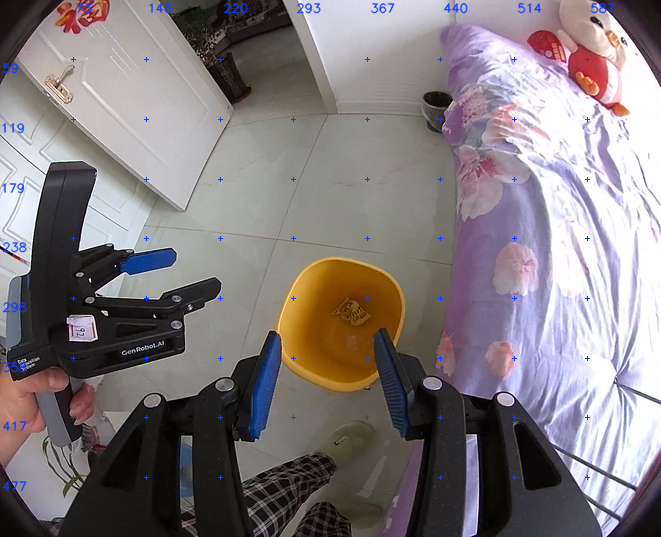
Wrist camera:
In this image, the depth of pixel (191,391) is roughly 85.5 cm.
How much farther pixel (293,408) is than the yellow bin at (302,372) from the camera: 33.6 cm.
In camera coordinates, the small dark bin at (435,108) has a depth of 83.4 cm.
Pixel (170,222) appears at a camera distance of 123.4 cm.
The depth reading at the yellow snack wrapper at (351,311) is 62.9 cm.
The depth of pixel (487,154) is 36.8 cm.
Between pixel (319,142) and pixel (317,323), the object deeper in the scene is pixel (319,142).
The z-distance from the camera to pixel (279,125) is 126.7 cm.
